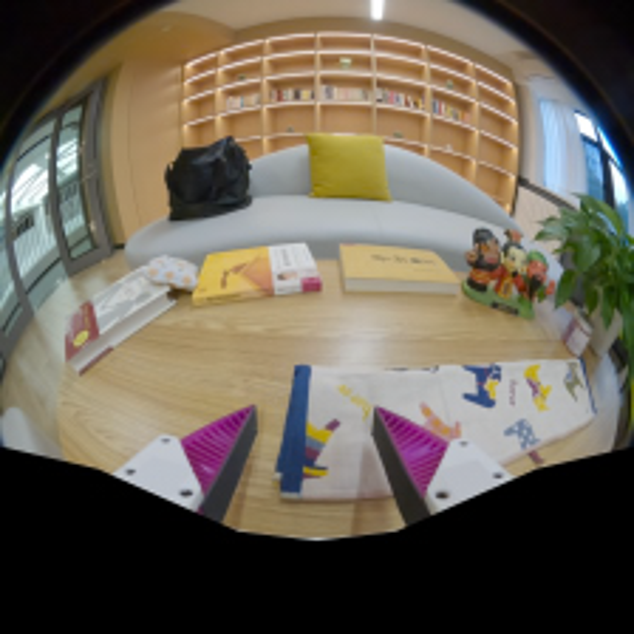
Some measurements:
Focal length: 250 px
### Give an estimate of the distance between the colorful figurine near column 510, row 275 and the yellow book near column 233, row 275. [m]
0.489 metres

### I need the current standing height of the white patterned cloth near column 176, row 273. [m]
0.063 metres

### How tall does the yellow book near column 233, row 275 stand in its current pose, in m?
0.019 metres

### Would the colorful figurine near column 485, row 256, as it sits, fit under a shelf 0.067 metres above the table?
no

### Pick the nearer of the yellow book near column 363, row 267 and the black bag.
the yellow book

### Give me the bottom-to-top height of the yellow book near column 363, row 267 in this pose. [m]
0.026 metres

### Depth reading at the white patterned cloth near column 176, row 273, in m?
0.344 metres

